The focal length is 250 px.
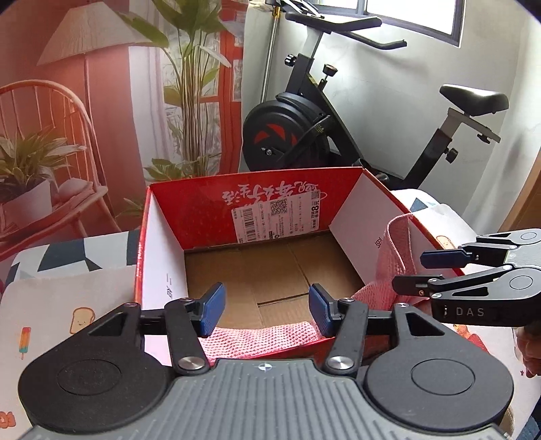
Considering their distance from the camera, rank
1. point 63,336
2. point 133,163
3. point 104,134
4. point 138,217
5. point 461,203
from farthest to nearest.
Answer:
point 461,203 > point 138,217 > point 133,163 > point 104,134 > point 63,336

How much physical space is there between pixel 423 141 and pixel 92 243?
1.190 meters

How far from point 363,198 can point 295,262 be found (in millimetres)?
140

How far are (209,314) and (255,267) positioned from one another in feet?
0.847

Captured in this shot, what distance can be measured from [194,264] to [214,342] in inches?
5.62

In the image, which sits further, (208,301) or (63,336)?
(63,336)

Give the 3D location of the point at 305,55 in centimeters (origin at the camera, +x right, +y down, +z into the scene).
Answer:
(15.3, -66.0, 79.5)

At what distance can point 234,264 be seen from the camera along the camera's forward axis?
0.358 m

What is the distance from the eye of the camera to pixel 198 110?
0.675m

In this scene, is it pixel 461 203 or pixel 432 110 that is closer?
pixel 432 110

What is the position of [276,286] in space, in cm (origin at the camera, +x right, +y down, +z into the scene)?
(1.5, 7.9, 33.8)

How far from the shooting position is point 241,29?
0.611 m

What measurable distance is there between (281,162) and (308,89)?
0.353 metres

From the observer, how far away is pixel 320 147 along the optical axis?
0.968 meters

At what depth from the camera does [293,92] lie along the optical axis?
0.926 m

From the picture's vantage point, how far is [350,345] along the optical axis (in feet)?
0.220

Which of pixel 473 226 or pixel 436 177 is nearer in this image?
pixel 473 226

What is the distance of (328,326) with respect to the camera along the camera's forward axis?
9.5 cm

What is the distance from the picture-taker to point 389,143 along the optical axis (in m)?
1.012

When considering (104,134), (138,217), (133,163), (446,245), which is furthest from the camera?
(138,217)

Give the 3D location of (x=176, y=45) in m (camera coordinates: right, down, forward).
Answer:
(-0.231, -0.474, 0.501)

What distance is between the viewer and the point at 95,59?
1.212 feet

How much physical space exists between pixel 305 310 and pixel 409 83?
1033 millimetres
